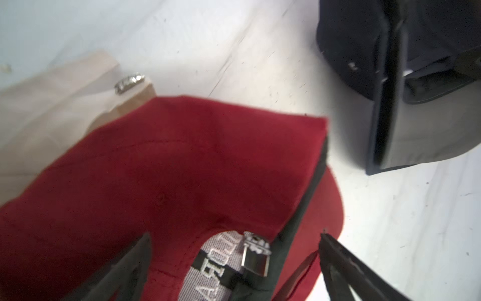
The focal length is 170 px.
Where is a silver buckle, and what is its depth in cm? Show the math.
Position in the image: (256, 255)
Edges: (243, 253), (269, 255)
Span in pixels = √((269 - 243)² + (255 - 253)²) = 26 px
Real span ≈ 1.9 cm
Distance = focal length · real span / span in pixels = 170 · 1.9 / 26 = 12.4 cm
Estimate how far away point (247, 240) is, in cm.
12.2
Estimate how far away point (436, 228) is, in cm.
22.3
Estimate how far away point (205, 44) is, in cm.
18.9
